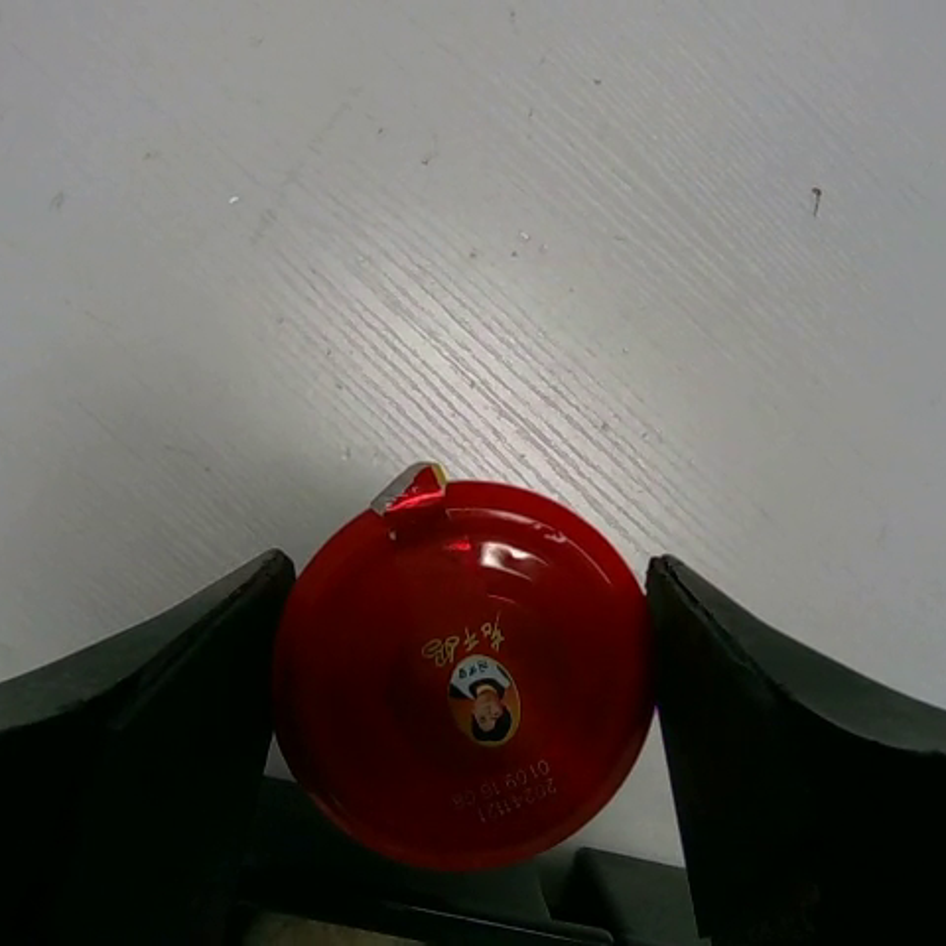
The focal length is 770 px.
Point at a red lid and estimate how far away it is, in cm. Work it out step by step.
Location: (462, 694)
Opposite edges: (326, 813), (602, 537)
Apparent size = sqrt((602 - 326)^2 + (813 - 537)^2) = 390 px
Physical size: about 6.3 cm
Depth = focal length * physical size / apparent size = 770 * 6.3 / 390 = 12.4 cm
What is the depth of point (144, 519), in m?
0.250
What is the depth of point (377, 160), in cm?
25.9
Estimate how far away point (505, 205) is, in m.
0.264
